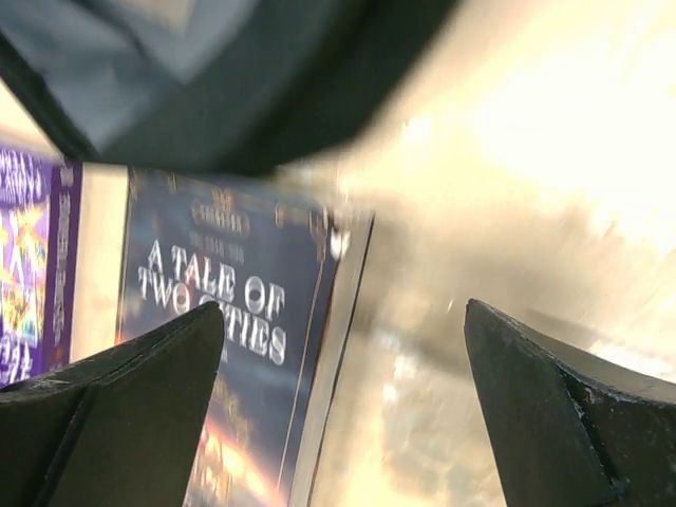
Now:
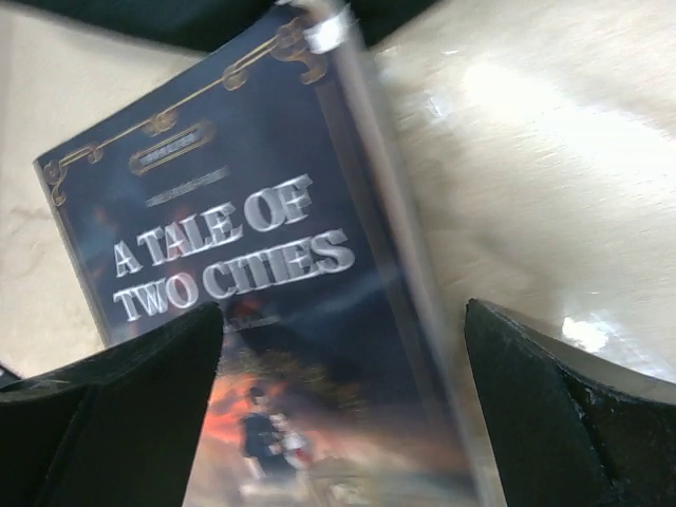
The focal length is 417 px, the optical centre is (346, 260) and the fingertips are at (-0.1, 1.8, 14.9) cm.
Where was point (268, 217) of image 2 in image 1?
[257, 297]
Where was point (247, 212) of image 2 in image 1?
[247, 285]
